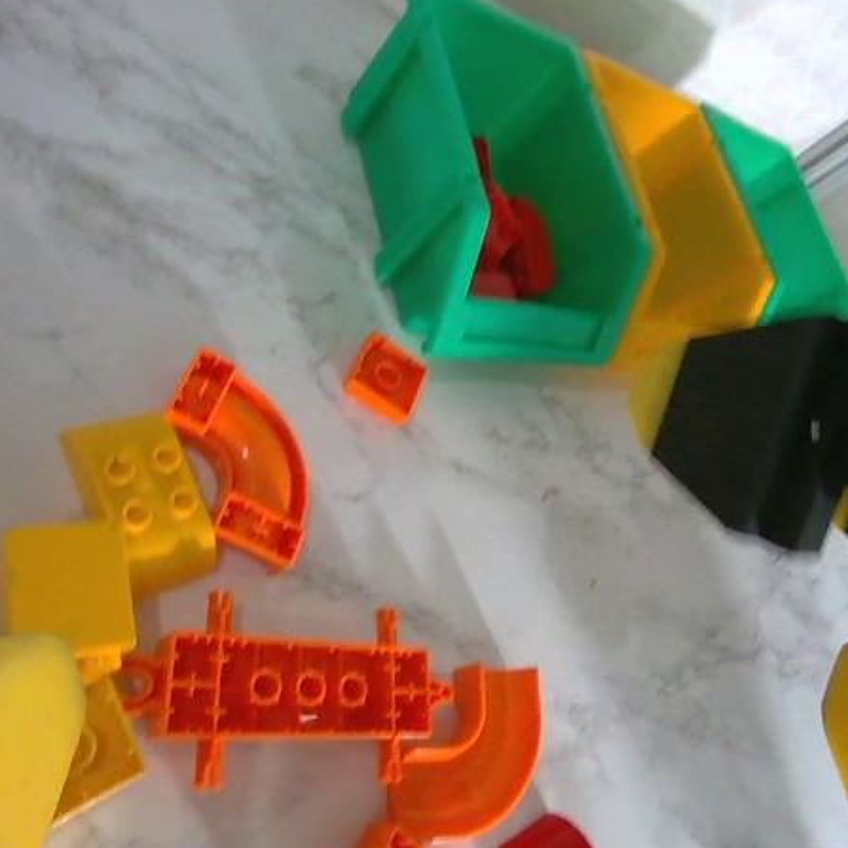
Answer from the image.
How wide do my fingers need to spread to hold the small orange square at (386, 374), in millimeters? Approx. 32 mm.
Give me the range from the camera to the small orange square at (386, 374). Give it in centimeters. Approx. 33.8 cm.
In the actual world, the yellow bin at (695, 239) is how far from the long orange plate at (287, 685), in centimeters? Approx. 38.8 cm.
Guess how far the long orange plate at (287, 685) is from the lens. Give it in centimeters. Approx. 24.7 cm.
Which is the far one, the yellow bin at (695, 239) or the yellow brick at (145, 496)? The yellow bin.
